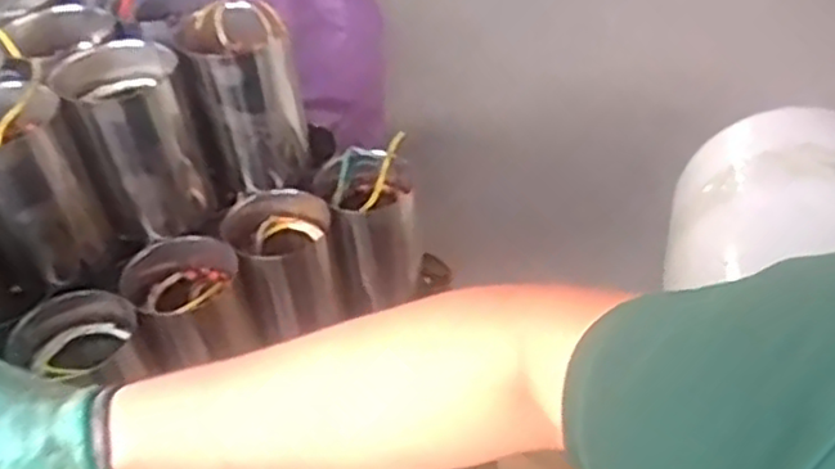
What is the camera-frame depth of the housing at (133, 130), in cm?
65.3
